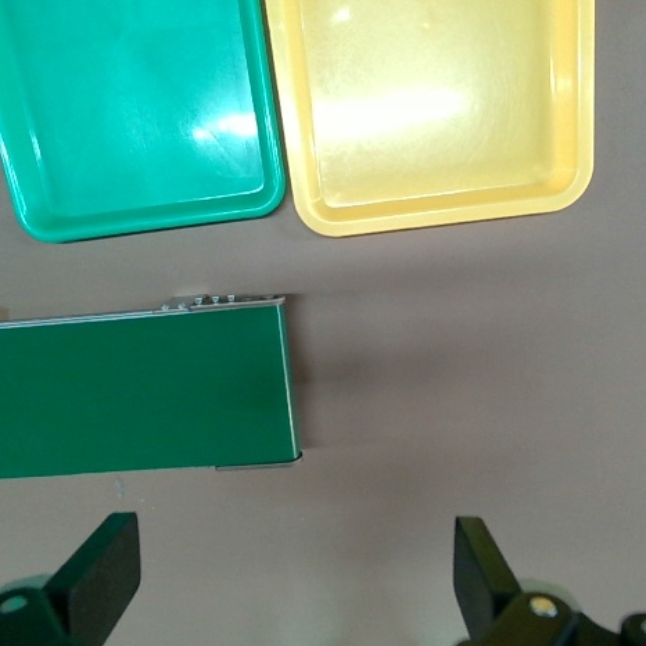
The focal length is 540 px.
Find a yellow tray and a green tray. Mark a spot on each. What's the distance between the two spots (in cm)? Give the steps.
Yellow tray: at (434, 111), depth ≈ 48.2 cm
Green tray: at (132, 110), depth ≈ 48.9 cm
Difference in the image plane ≈ 27.6 cm
Depth difference = 48.9 - 48.2 = 0.7 cm
Straight-line distance = sqrt(difference in the image plane^2 + depth difference^2) = sqrt(27.6^2 + 0.7^2) = 27.6 cm
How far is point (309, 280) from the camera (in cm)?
52.9
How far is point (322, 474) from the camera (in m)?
0.587
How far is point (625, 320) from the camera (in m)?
0.531
